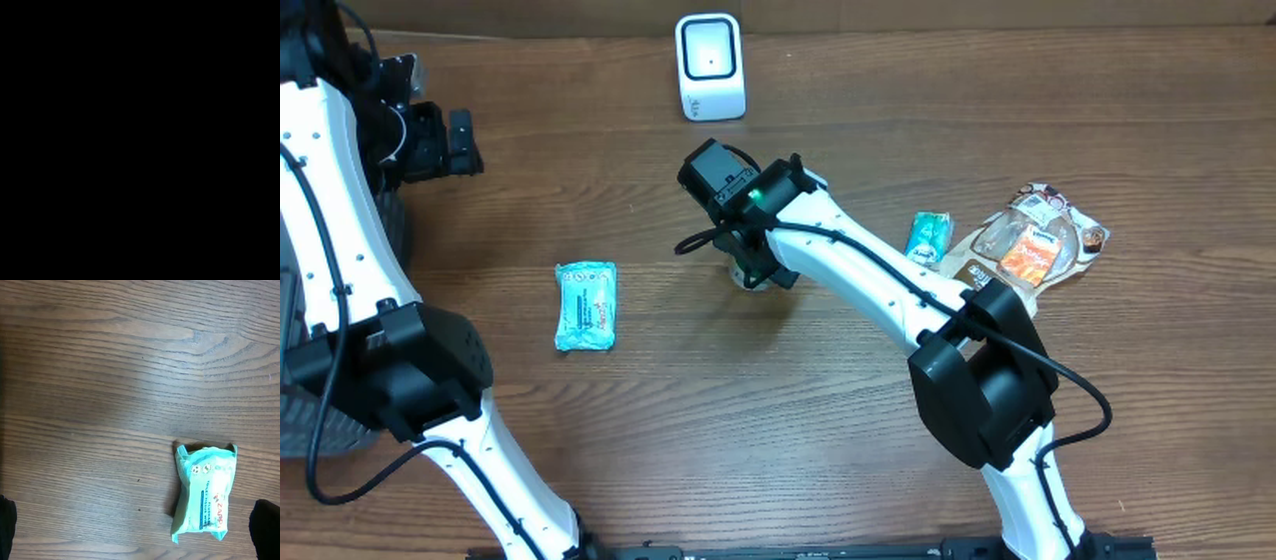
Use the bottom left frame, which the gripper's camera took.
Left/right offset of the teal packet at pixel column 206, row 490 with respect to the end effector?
8.9 cm right.
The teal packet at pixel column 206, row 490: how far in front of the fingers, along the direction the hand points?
15.8 cm.
